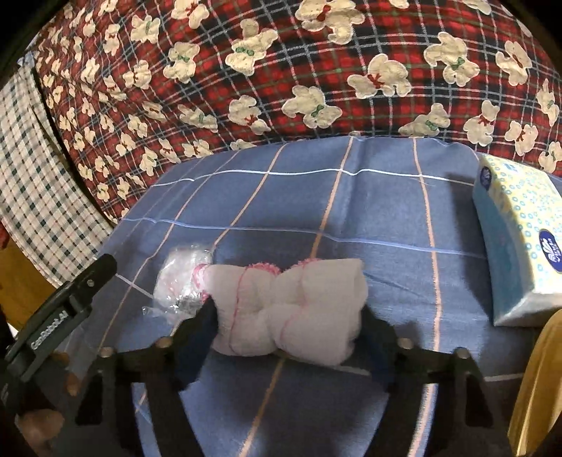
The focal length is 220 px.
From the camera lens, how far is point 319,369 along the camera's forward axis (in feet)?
0.340

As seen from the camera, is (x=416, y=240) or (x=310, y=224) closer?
(x=416, y=240)

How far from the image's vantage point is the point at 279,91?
22.9 cm

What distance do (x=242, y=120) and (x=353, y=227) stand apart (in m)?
0.242

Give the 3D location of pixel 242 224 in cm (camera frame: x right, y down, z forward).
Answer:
(-3.9, -1.7, 20.2)

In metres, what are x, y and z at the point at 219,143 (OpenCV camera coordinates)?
(-0.117, -0.179, 0.351)

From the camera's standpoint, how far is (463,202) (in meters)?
0.146

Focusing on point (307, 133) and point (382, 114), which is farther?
point (307, 133)

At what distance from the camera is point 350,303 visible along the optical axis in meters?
0.091

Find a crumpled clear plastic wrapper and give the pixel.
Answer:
(183, 281)

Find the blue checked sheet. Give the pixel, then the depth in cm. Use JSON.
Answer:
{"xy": [351, 197], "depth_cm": 18.6}

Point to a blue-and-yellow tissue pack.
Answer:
[523, 239]

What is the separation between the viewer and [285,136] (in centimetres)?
29.3

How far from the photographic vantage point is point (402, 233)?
147 millimetres

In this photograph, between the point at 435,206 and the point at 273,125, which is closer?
the point at 435,206

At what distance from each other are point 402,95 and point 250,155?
0.228m

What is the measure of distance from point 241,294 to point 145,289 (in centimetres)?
14.0

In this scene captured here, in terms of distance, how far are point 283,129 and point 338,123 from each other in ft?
0.262

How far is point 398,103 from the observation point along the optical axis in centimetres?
19.6

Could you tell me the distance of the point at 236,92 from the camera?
0.793 feet
